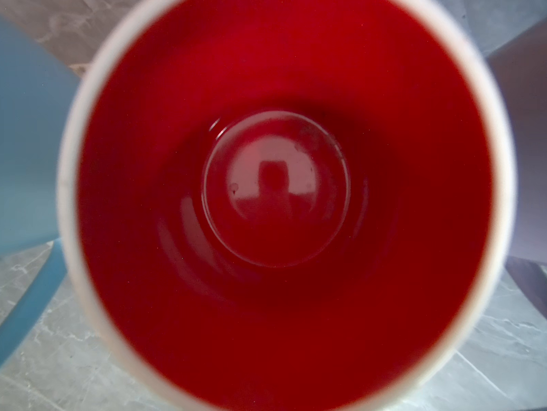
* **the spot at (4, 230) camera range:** 65 millimeters.
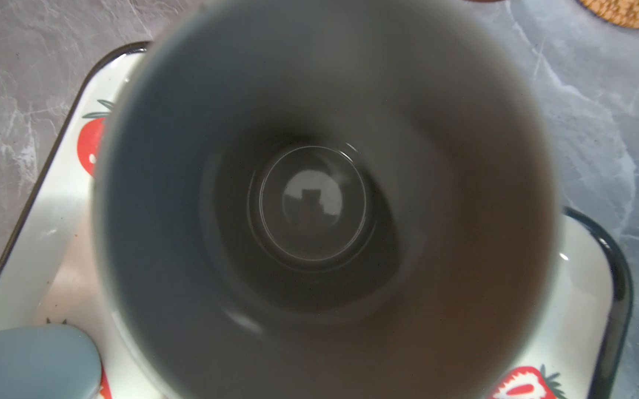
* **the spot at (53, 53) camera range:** 168 millimeters.
